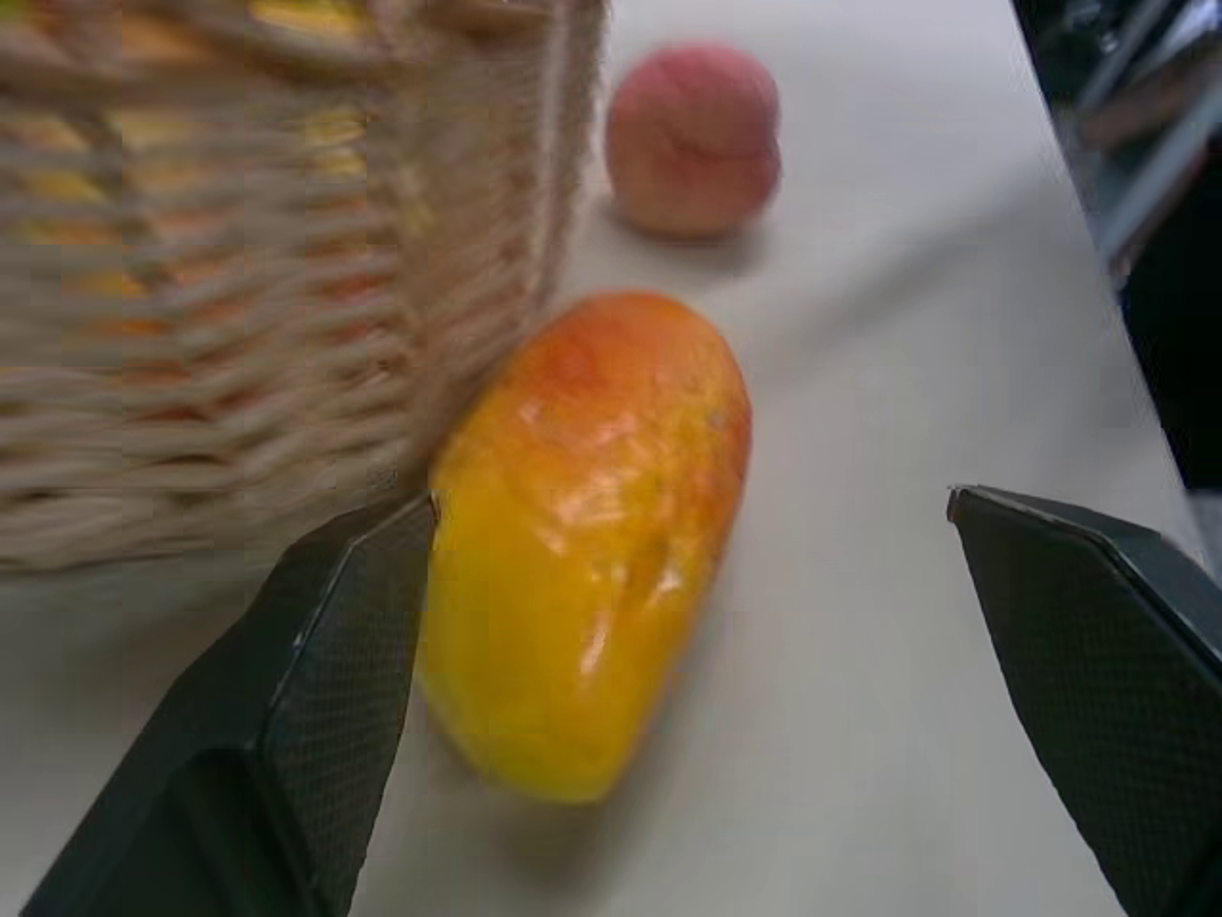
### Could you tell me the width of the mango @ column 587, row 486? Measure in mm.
52

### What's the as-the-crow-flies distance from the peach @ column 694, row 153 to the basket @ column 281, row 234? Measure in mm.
159

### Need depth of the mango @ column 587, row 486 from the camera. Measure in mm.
124

